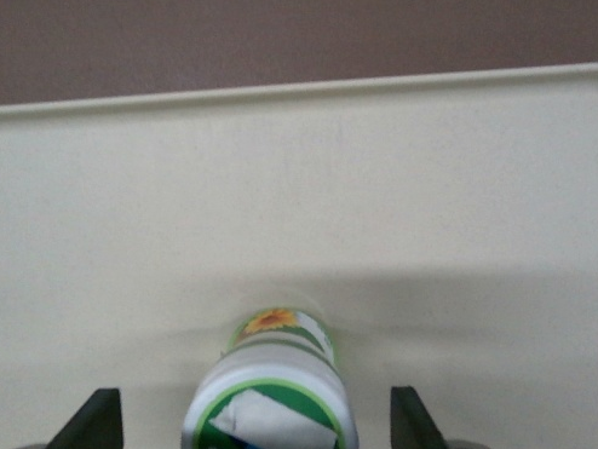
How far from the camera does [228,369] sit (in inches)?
5.70

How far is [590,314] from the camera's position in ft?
0.727

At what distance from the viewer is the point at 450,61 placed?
0.719 feet

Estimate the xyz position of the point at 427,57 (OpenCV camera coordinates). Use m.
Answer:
(0.060, -0.078, 0.219)

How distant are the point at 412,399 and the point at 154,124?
0.552 ft

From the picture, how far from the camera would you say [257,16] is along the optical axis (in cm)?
22.0

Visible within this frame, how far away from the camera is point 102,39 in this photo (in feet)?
0.729

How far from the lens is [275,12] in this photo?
8.66 inches

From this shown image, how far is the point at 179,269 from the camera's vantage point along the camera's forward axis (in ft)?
0.739

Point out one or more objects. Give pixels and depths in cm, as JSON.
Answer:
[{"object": "cream-beige tray", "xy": [499, 206], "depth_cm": 22.1}, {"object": "green gum", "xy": [269, 433], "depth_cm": 13.9}]

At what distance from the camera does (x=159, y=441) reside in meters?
0.229

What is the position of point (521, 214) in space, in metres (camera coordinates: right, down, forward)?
(0.104, -0.004, 0.220)

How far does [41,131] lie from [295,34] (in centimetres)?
13.2

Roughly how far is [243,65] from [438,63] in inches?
3.59

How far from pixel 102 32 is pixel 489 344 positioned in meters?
0.239
